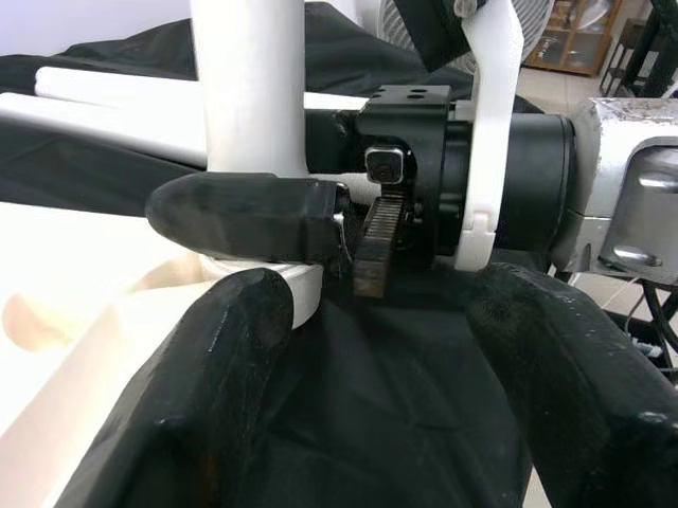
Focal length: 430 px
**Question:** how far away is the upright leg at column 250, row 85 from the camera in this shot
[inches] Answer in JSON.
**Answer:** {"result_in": 5.2}

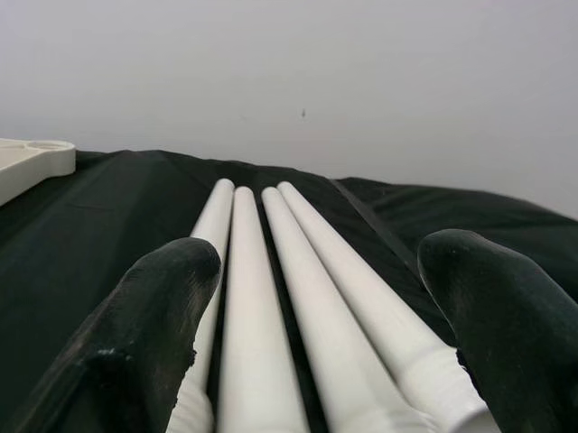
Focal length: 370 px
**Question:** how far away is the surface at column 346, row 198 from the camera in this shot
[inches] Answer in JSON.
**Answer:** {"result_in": 21.3}

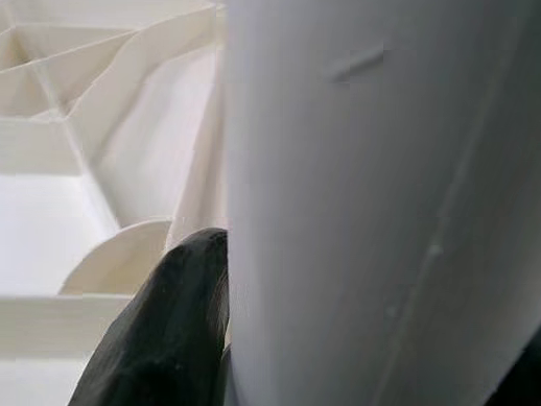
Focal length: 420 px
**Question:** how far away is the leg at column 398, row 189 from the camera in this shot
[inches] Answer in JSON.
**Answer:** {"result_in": 1.8}

